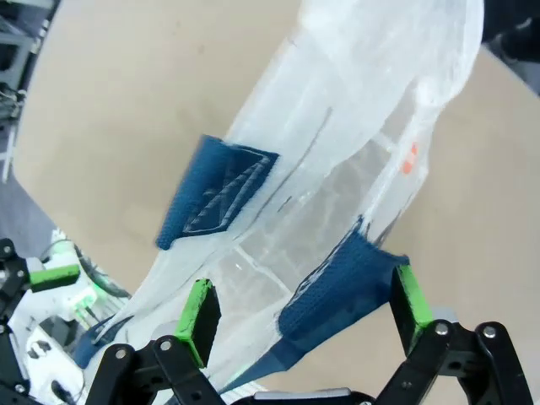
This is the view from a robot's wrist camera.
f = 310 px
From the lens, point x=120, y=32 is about 371 mm away.
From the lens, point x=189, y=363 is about 84 mm away.
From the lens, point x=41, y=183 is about 475 mm away.
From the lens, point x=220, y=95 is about 362 mm away.
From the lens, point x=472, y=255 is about 334 mm away.
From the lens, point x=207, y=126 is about 375 mm away.
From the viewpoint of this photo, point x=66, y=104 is 421 mm away.
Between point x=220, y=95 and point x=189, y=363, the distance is 339 mm.
